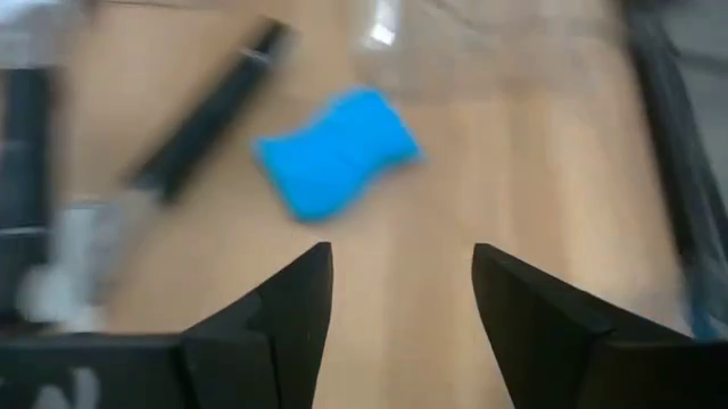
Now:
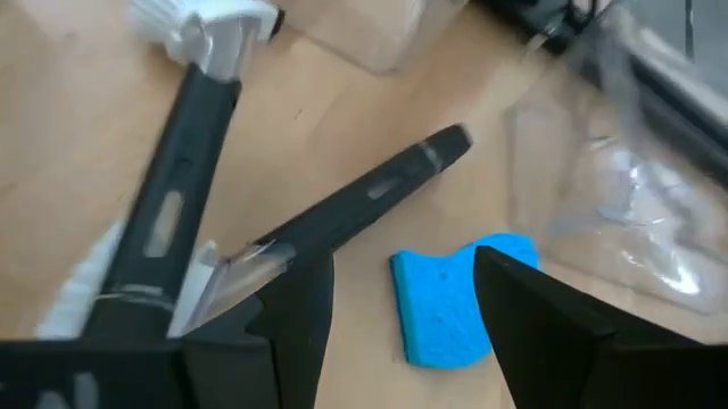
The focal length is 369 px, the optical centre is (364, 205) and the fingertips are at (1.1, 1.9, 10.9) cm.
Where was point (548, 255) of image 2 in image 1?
[402, 95]
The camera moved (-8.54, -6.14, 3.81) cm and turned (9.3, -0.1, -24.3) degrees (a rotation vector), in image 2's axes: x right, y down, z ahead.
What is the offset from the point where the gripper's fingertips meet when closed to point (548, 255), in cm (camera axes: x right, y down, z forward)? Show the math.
In image 1: (402, 95)
Lens distortion: small
Without the rotation = (402, 95) rotated by (-9.3, 0.1, 24.3) degrees = (430, 180)
Disparity in x = 430 - 548 = -118 px
Pixels from centre = 430 - 364 = 66 px
Depth = (focal length · move right - pixels from centre · move ahead) / disparity = (369 · (-8.54) - 66 · 3.81) / (-118) = (-3151.26 - 251.46) / (-118) = -3402.72 / (-118) = 28.8 cm
Right of the camera = (x - centre x) · depth / focal length = (548 - 364) · 28.8 / 369 = 14.4 cm
Down from the camera = (y - centre y) · depth / focal length = (255 - 205) · 28.8 / 369 = 3.9 cm
Offset = (right, down, depth) - fingertips = (14.4, 3.9, 28.8) - (1.1, 1.9, 10.9) = (13.3, 2.0, 17.9) cm
Is that point where the fingertips would close? no
